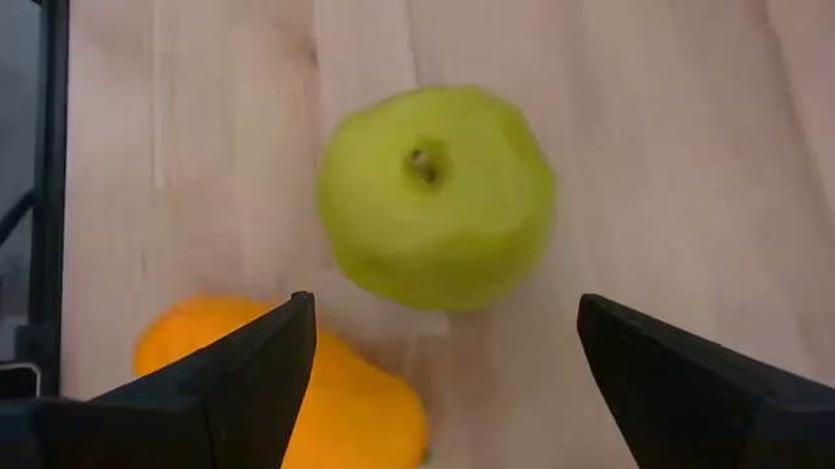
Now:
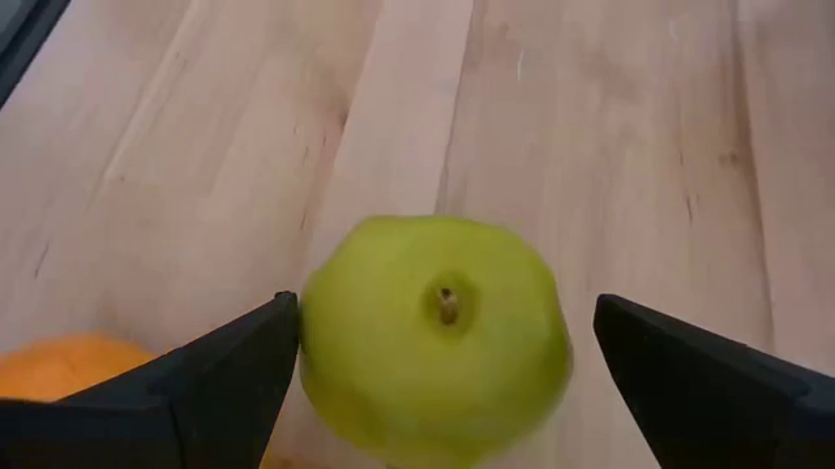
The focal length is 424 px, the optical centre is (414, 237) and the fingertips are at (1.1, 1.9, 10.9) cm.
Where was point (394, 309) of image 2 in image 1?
[382, 179]
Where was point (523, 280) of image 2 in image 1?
[488, 124]
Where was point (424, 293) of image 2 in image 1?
[403, 160]
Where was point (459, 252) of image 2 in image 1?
[431, 116]
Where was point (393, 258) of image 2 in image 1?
[376, 143]
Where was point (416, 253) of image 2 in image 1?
[394, 132]
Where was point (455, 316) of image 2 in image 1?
[433, 172]
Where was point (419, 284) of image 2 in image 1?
[398, 153]
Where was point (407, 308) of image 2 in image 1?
[392, 175]
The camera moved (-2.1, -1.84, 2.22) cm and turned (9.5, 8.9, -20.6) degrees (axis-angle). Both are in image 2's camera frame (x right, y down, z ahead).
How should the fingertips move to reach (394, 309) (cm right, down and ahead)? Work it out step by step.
Match in image 1: (382, 179)
Lens distortion: small
Without the rotation = (382, 179) rotated by (-9.5, -8.9, 20.6) degrees = (327, 228)
Shift in y = 228 - 309 = -81 px
Pixels from centre = 228 - 237 = -9 px
Depth = (focal length × move down - pixels from centre × move ahead) / shift = (424 × (-1.84) - (-9) × 2.22) / (-81) = (-780.16 - (-19.98)) / (-81) = -760.18 / (-81) = 9.4 cm
Right of the camera = (x - centre x) × depth / focal length = (394 - 414) × 9.4 / 424 = -0.4 cm
Down from the camera = (y - centre y) × depth / focal length = (309 - 237) × 9.4 / 424 = 1.6 cm
From the fingertips = (right, down, depth) - fingertips = (-0.4, 1.6, 9.4) - (1.1, 1.9, 10.9) = (-1.5, -0.3, -1.5) cm
Is that point where the fingertips would close? yes
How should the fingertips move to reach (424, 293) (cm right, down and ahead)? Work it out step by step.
Match in image 1: (403, 160)
Lens distortion: small
Without the rotation = (403, 160) rotated by (-9.5, -8.9, 20.6) degrees = (354, 219)
Shift in y = 219 - 293 = -74 px
Pixels from centre = 219 - 237 = -18 px
Depth = (focal length × move down - pixels from centre × move ahead) / shift = (424 × (-1.84) - (-18) × 2.22) / (-74) = (-780.16 - (-39.96)) / (-74) = -740.2 / (-74) = 10.0 cm
Right of the camera = (x - centre x) × depth / focal length = (424 - 414) × 10.0 / 424 = 0.2 cm
Down from the camera = (y - centre y) × depth / focal length = (293 - 237) × 10.0 / 424 = 1.3 cm
From the fingertips = (right, down, depth) - fingertips = (0.2, 1.3, 10.0) - (1.1, 1.9, 10.9) = (-0.9, -0.6, -0.9) cm
Is that point where the fingertips would close? yes
